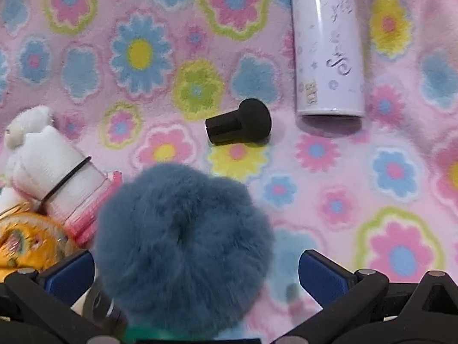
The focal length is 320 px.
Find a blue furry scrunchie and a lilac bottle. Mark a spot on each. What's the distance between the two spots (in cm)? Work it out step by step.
Blue furry scrunchie: at (182, 250), depth ≈ 16.5 cm
Lilac bottle: at (328, 54), depth ≈ 23.4 cm
Difference in the image plane ≈ 17.8 cm
Depth difference = 23.4 − 16.5 = 6.9 cm
Total distance = √(difference in the image plane² + depth difference²) = √(17.8² + 6.9²) = 19.1 cm
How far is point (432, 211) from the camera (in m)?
0.189
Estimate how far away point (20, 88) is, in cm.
31.3
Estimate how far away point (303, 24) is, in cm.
24.9
